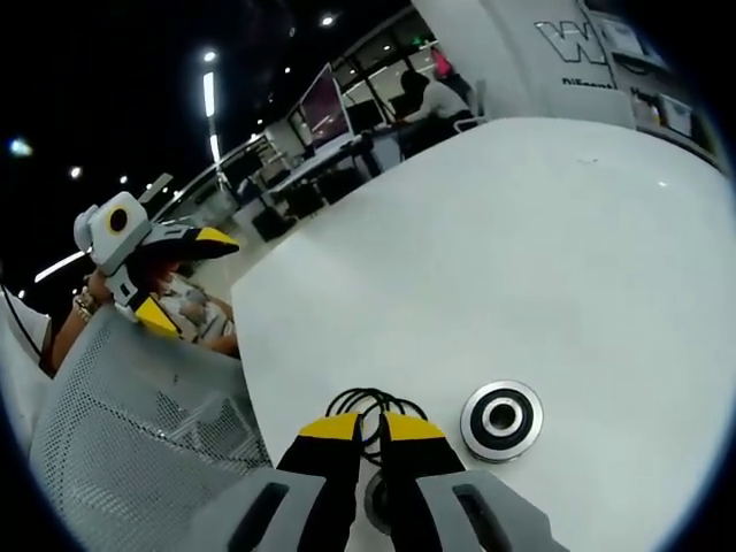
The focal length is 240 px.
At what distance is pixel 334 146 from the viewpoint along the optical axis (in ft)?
2.061

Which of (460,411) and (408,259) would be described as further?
(408,259)

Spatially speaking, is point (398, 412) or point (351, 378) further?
point (351, 378)

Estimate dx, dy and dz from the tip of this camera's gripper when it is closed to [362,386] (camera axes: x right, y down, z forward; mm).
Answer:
(-10, 4, 34)

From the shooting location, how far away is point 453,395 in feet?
0.421

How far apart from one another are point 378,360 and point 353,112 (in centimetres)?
276.7

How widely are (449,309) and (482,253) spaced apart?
0.234 ft

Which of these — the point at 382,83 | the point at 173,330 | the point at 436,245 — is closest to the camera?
the point at 173,330

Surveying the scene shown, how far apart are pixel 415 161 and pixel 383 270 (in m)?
0.450

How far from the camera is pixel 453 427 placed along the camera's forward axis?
0.114 m

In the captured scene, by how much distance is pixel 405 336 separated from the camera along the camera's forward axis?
0.583 feet

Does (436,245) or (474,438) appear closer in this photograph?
(474,438)

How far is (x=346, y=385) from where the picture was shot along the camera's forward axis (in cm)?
16.6

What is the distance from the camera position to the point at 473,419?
0.097 metres

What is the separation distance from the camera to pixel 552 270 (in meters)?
0.154

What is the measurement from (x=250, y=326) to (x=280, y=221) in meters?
3.478

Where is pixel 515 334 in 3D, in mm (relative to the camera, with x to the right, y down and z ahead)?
(94, 27, 136)

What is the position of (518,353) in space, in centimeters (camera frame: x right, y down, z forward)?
(9.0, 3.7, 12.7)

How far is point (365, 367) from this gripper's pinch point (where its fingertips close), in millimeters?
48

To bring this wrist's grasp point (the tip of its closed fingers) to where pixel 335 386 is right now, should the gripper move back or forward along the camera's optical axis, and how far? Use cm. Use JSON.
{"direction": "forward", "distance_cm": 4.4}

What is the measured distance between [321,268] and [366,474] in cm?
25.5

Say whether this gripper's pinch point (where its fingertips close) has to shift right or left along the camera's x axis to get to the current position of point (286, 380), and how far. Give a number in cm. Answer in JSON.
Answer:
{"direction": "left", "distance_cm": 7.8}

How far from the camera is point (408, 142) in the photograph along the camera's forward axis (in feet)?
5.503

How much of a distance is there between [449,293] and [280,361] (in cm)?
16.6

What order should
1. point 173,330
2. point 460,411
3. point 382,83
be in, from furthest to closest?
point 382,83 → point 173,330 → point 460,411

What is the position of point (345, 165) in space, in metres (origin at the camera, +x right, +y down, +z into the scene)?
(-0.279, -1.380, 2.363)

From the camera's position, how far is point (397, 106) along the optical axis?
2.560 meters
